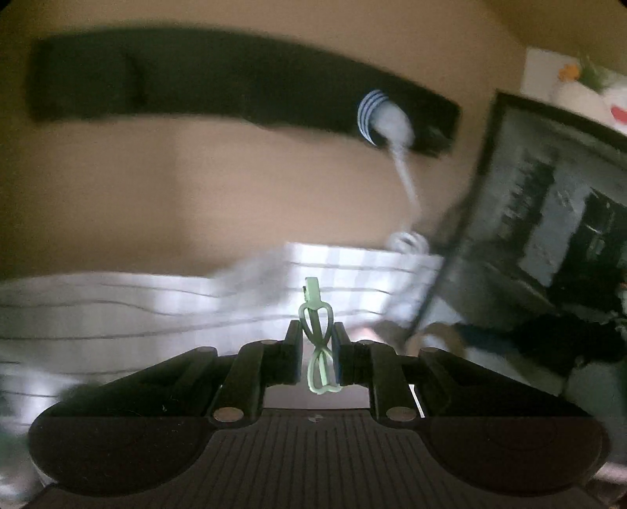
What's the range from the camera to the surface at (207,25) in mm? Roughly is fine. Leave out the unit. 182
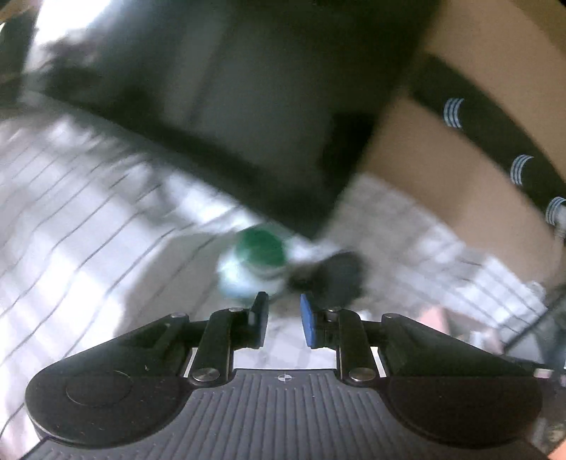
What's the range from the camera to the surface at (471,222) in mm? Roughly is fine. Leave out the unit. 379
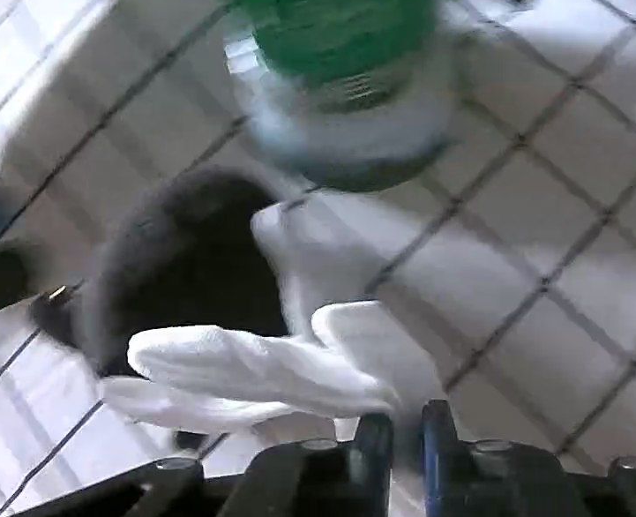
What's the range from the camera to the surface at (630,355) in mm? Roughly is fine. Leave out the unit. 226
